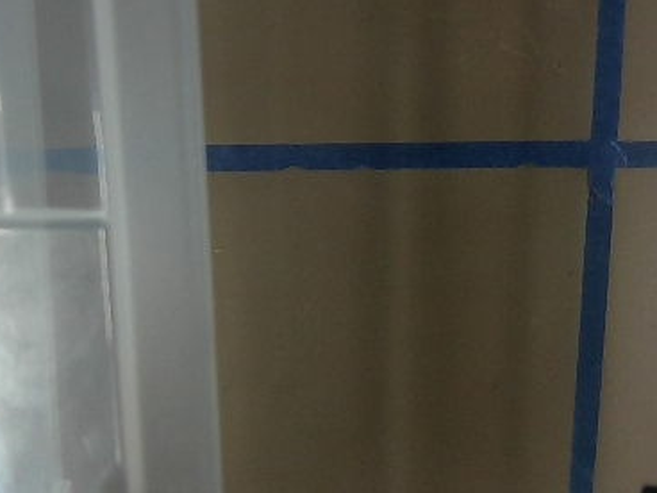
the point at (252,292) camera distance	32.2 cm
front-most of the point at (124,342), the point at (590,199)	The point at (124,342)
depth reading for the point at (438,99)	30.6 cm
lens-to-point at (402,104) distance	30.6 cm
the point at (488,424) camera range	33.8 cm
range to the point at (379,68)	30.2 cm
